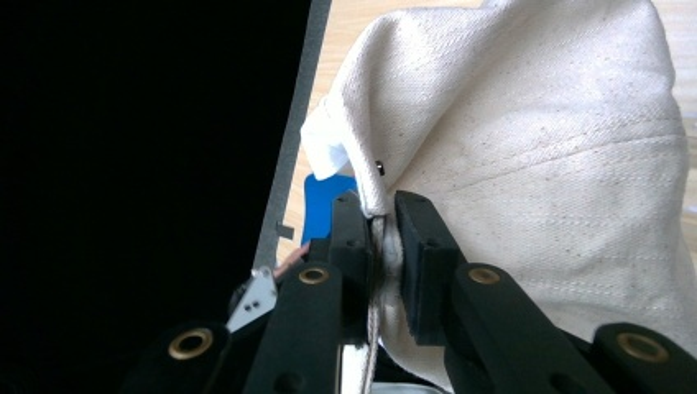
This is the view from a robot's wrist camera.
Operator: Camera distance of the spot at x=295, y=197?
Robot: 63.1 cm
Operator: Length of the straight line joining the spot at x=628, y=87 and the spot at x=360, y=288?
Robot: 15.7 cm
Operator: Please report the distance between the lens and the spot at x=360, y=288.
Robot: 8.3 cm
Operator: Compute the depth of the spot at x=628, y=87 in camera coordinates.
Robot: 15.6 cm
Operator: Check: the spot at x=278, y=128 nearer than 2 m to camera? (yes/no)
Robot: yes
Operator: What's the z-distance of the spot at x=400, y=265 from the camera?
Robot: 9.4 cm
